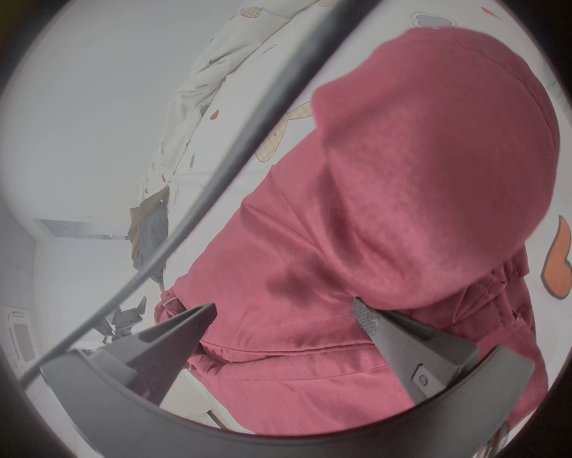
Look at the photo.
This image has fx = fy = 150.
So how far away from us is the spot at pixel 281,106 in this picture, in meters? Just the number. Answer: 0.125
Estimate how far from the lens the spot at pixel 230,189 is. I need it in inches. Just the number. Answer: 6.9
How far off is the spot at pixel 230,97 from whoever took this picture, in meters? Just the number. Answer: 0.209
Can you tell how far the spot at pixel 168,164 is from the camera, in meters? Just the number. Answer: 0.532
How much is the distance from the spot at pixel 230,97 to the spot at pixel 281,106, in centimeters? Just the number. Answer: 16.6
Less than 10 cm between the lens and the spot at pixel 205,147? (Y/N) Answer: N
